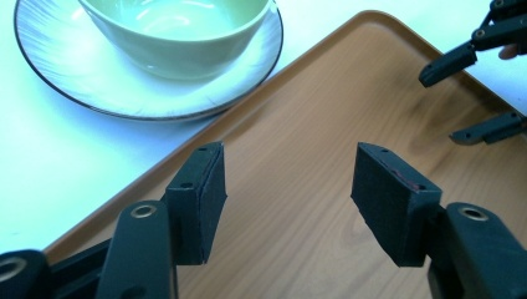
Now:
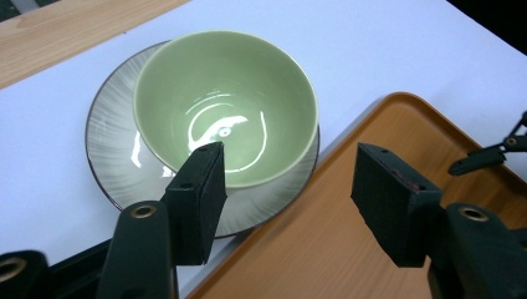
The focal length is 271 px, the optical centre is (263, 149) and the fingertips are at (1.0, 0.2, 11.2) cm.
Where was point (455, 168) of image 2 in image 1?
[425, 73]
